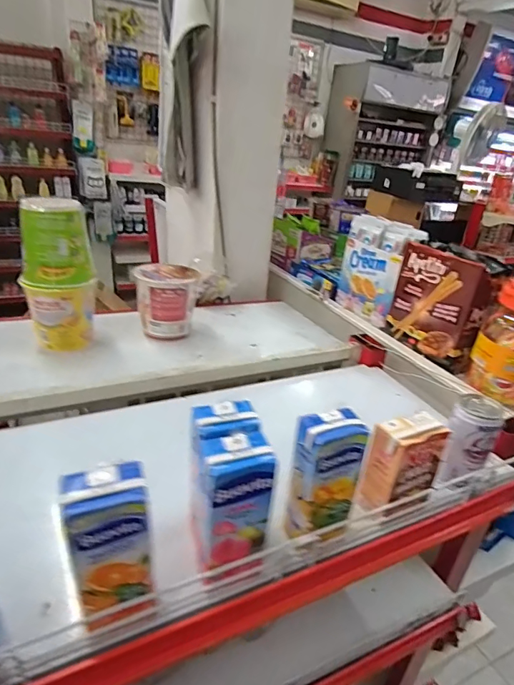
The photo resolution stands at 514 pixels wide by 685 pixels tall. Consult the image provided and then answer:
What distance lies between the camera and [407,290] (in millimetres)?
805

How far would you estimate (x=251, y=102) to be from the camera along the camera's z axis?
3.040 ft

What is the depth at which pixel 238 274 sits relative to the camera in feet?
3.48

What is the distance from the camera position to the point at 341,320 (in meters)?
0.95

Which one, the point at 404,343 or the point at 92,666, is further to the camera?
the point at 404,343

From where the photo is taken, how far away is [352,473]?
37.6cm

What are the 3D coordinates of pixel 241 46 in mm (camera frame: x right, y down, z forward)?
(-27, -555, 881)

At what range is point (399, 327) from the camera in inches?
32.67

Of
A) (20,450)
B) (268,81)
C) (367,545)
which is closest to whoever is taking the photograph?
(367,545)

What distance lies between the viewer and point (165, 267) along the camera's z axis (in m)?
0.84

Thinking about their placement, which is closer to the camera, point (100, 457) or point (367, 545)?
point (367, 545)

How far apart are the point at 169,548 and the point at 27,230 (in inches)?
19.74

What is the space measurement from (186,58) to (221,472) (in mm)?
954

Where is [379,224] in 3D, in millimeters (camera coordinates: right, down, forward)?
(247, -233, 896)

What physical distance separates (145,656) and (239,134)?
2.961ft

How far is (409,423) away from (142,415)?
37.4 centimetres

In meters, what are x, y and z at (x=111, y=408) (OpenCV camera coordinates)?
(-0.196, 0.092, 0.606)

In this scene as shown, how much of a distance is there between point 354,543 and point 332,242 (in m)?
0.95

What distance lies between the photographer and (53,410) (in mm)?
569

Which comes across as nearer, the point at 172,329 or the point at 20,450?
the point at 20,450

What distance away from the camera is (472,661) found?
1436mm

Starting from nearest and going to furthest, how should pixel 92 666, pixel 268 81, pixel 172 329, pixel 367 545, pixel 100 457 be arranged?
pixel 92 666
pixel 367 545
pixel 100 457
pixel 172 329
pixel 268 81

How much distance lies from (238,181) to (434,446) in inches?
29.12
